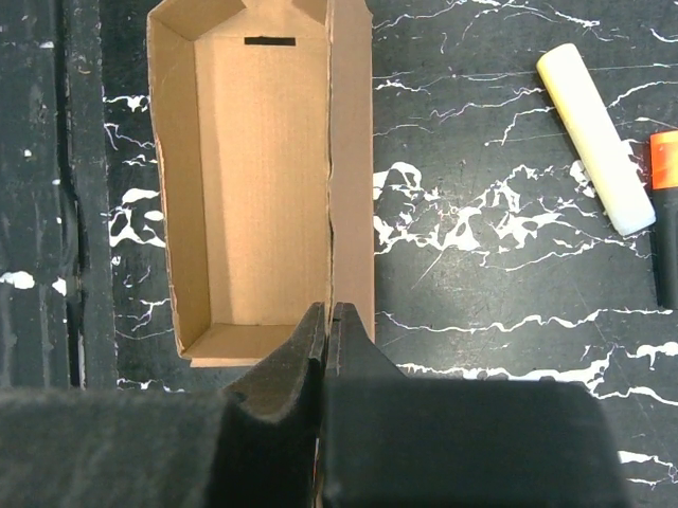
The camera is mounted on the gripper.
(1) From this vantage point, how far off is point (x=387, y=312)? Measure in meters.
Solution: ~0.298 meters
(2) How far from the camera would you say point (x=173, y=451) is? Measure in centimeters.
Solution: ~3.1 centimeters
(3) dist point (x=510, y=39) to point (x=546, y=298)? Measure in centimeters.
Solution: ~16.4 centimeters
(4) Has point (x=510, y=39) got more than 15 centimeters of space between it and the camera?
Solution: Yes
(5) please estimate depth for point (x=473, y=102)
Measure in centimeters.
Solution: ~28.7 centimeters
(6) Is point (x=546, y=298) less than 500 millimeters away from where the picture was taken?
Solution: Yes
